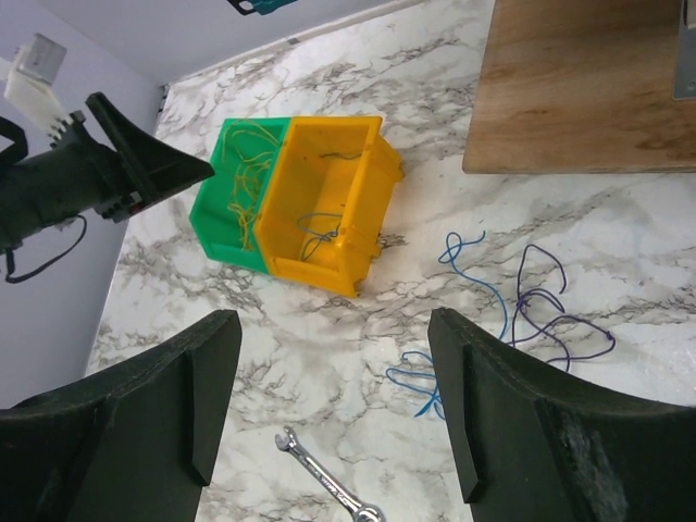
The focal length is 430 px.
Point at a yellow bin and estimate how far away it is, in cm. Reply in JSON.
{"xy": [320, 218], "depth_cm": 52.5}
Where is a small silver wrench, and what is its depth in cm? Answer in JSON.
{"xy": [349, 502], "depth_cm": 41.2}
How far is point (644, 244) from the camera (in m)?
0.346
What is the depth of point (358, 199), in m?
0.416
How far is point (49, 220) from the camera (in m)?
0.348
